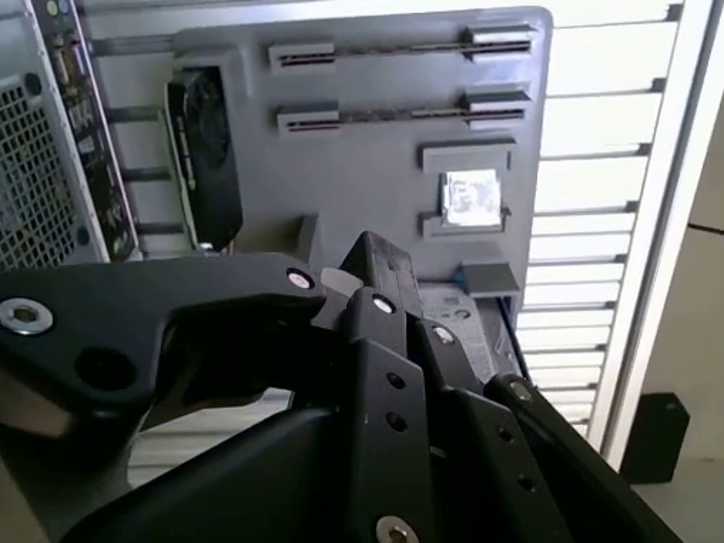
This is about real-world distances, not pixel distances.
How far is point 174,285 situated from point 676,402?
161.1 cm

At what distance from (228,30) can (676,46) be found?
25.8 cm

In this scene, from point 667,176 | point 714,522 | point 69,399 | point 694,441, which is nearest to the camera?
point 69,399

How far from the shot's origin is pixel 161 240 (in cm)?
39.2

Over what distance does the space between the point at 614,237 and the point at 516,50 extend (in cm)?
15.2

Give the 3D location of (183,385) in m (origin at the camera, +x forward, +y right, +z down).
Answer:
(0.092, -0.030, 0.019)

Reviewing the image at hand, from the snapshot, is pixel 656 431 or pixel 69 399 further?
pixel 656 431

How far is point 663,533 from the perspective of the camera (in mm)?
89

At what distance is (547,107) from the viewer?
347mm

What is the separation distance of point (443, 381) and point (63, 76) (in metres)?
0.28

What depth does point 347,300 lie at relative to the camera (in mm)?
123

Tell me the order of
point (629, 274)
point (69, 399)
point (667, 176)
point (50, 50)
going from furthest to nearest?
1. point (629, 274)
2. point (667, 176)
3. point (50, 50)
4. point (69, 399)

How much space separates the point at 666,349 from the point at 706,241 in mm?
296

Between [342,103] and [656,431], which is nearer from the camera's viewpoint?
[342,103]

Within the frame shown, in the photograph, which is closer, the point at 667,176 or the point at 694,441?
the point at 667,176

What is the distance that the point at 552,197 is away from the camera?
1.236 feet

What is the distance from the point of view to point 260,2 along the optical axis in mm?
318

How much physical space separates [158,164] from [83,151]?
0.186ft

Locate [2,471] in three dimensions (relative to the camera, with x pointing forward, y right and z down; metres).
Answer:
(0.063, -0.041, 0.023)

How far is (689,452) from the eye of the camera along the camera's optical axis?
1.57m

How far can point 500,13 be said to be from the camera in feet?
1.04

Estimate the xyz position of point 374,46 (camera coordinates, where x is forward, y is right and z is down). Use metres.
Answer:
(0.323, 0.007, -0.128)

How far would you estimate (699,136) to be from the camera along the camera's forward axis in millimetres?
356
